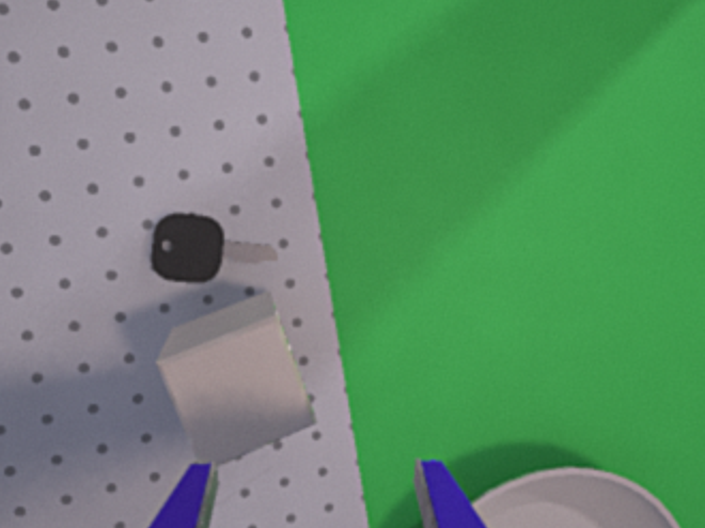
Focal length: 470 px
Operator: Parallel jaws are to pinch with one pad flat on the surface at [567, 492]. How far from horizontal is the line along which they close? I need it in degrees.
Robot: About 64 deg.
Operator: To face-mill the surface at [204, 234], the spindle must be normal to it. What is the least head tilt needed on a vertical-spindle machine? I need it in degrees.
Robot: About 0 deg.
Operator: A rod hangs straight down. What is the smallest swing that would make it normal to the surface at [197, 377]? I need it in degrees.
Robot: About 0 deg.
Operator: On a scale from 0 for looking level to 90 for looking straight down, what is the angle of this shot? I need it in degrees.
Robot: About 74 deg.
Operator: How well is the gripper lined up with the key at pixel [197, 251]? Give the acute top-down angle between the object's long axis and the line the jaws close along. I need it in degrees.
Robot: About 7 deg.
